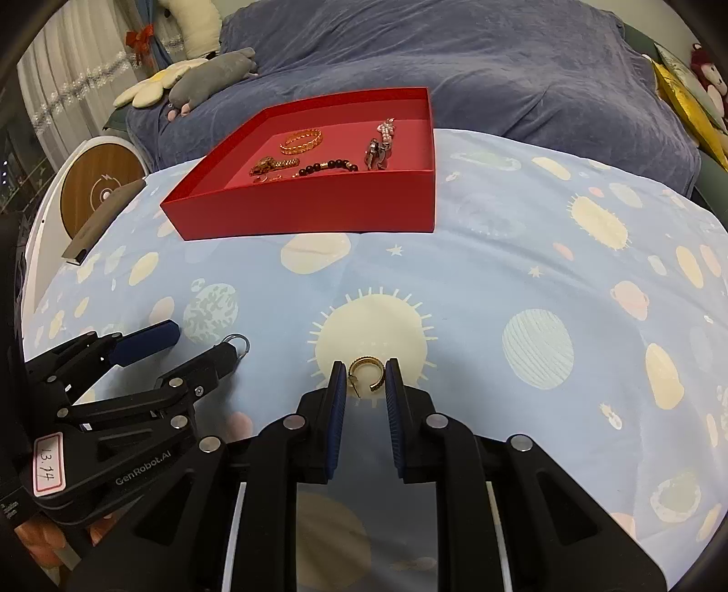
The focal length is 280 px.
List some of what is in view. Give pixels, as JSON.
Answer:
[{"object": "gold hoop earring", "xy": [367, 372]}, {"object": "grey slab", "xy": [103, 219]}, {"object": "silver ring", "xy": [239, 342]}]

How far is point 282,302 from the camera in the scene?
0.173 meters

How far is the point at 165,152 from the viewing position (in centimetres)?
82.2

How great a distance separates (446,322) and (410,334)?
0.070 feet

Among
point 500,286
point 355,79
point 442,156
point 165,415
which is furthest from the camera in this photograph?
point 355,79

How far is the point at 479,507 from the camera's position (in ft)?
0.147

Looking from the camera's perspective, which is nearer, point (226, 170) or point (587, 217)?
point (587, 217)

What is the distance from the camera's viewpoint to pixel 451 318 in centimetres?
14.9

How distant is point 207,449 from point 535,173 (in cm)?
31.5

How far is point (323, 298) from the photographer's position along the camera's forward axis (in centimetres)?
17.0

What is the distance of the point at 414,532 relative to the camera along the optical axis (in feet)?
0.289

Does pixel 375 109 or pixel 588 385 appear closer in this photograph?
pixel 588 385

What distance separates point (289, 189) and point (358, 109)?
0.773ft

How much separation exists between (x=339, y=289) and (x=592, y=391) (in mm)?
163

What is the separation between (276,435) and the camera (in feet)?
0.230

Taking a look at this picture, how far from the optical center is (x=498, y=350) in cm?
13.4

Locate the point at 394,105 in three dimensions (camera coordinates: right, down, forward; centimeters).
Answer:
(4.0, -25.0, 30.7)

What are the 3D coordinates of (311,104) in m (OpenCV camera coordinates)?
(-0.074, -0.267, 0.320)
